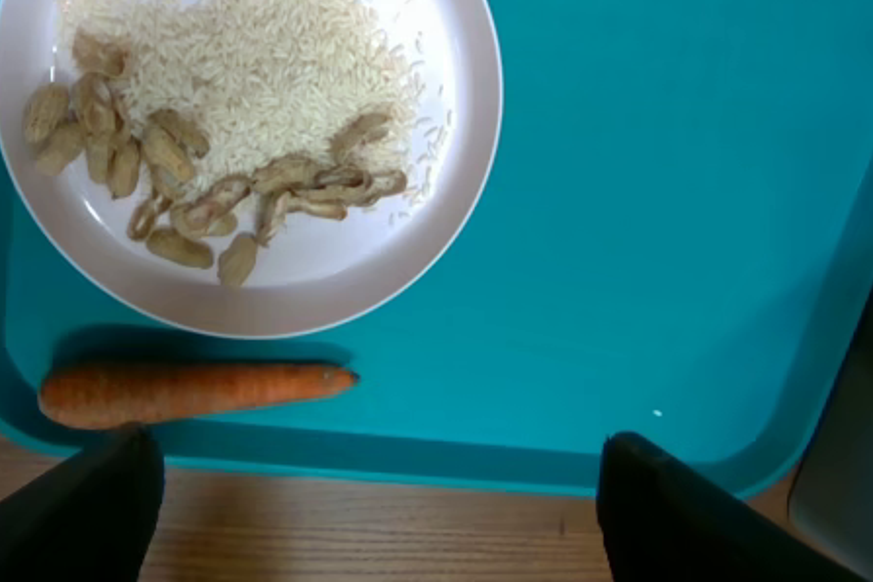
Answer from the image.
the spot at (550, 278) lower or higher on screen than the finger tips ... higher
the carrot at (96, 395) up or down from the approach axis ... down
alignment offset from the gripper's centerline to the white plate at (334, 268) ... left by 2.0 cm, down by 6.2 cm
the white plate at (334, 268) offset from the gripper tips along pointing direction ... 16.8 cm
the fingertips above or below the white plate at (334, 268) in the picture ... below
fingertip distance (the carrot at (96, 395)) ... 19.5 cm
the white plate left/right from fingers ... left by 2.0 cm
